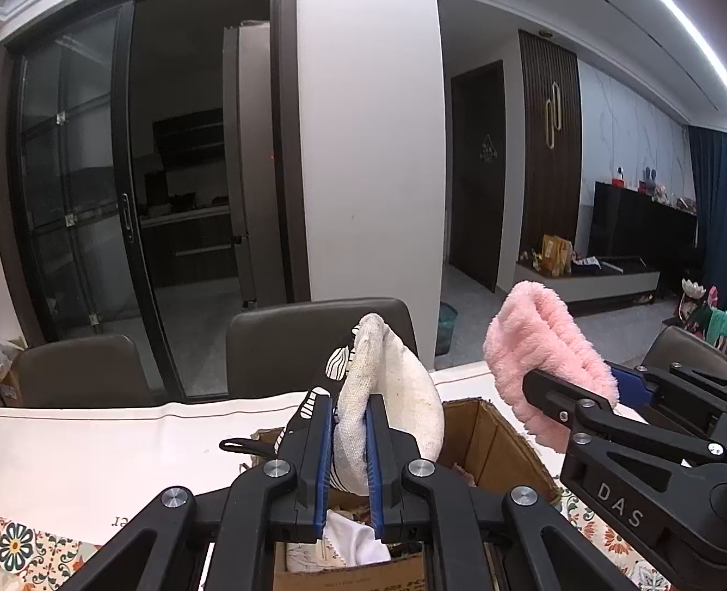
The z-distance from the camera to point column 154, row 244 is 2819 mm.
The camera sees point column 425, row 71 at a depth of 1126 mm.
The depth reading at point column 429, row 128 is 1224 mm.
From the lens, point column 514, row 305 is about 162 mm away.
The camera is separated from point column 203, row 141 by 2794 mm.
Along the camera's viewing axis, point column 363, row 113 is 1150 mm out.
